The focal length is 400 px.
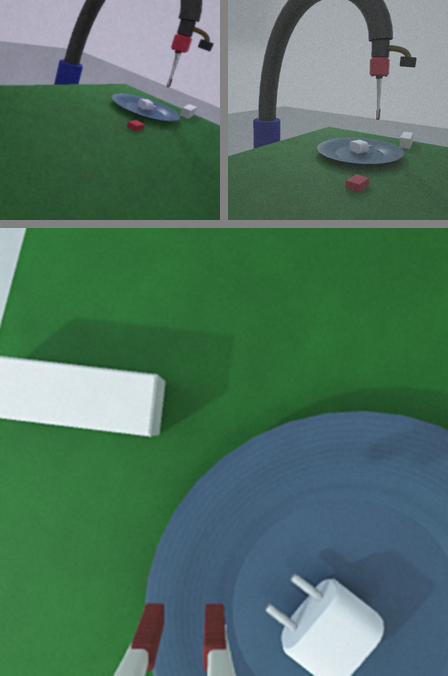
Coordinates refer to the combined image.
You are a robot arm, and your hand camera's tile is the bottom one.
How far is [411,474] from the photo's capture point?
0.644 ft

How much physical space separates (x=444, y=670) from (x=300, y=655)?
82 millimetres

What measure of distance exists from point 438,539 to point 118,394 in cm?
16.9

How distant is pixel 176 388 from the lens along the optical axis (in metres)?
0.203

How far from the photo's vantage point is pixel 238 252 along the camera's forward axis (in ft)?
0.655

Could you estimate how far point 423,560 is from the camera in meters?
0.206

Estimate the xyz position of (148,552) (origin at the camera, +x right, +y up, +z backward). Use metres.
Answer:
(-0.039, -0.052, -0.208)

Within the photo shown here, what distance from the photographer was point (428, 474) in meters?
0.195

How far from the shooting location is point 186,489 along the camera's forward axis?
0.677 ft

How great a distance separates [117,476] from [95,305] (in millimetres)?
87

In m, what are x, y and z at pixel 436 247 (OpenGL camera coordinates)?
(0.102, 0.099, -0.200)

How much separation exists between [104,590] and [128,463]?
0.068 meters

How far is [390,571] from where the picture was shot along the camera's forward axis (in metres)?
0.206

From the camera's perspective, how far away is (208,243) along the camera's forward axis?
0.199 metres

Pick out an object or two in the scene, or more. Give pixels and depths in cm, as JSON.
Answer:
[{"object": "plate", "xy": [345, 526], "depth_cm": 20.4}, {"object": "charger", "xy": [329, 630], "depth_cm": 18.2}, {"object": "block", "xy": [72, 395], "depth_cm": 17.5}]
